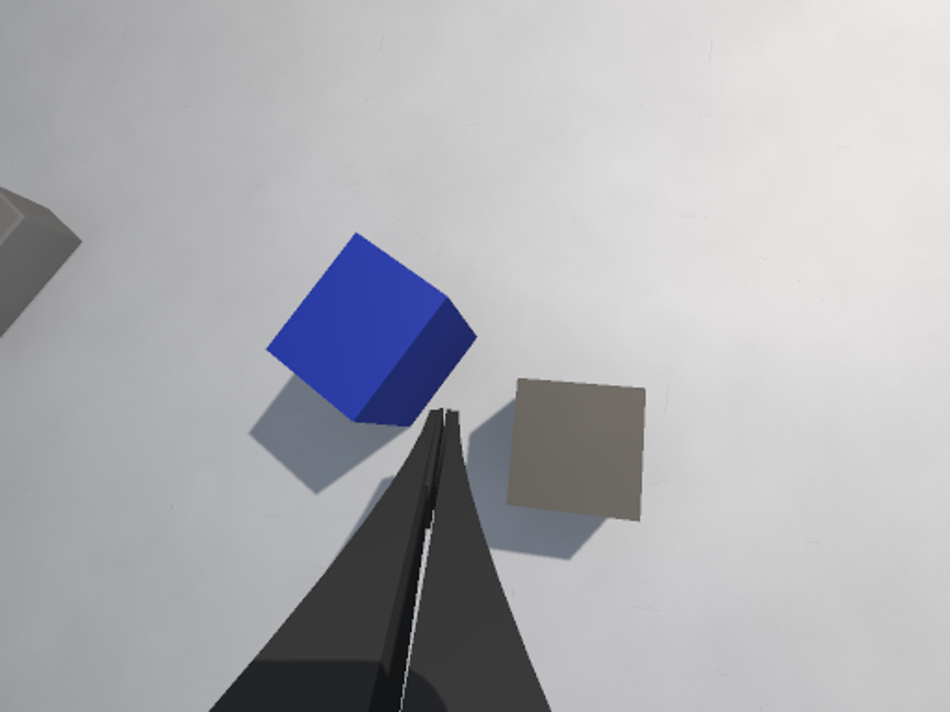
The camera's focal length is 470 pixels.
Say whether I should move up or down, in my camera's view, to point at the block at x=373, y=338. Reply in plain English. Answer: From the wrist cam's viewpoint, getting the tool on the block at x=373, y=338 means going up.
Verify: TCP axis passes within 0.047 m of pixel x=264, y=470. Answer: no
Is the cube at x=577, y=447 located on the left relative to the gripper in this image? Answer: no
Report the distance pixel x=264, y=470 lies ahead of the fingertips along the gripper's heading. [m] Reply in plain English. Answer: The forward distance from the fingertips along the gripper's axis to pixel x=264, y=470 is 0.04 m.
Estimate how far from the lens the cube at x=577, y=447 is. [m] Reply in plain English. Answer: The range from the camera to the cube at x=577, y=447 is 0.16 m.
